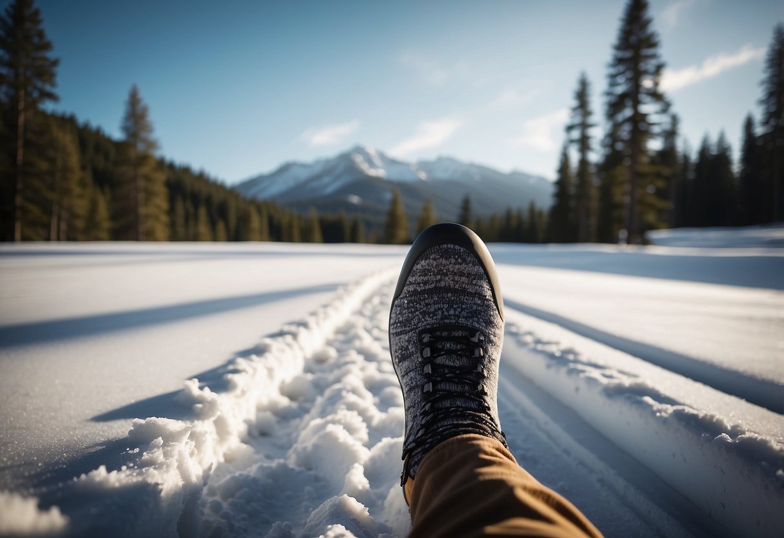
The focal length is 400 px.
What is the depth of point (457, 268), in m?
0.37
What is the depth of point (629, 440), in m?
0.34
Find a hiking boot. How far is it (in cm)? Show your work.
Location: (448, 341)
Edges: (412, 478), (450, 224)
Apparent size = sqrt((450 - 412)**2 + (478 - 224)**2) = 257 px
True size ~ 23.0 cm
Depth = focal length * true size / apparent size = 400 * 23.0 / 257 = 35.8 cm
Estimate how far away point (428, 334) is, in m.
0.36
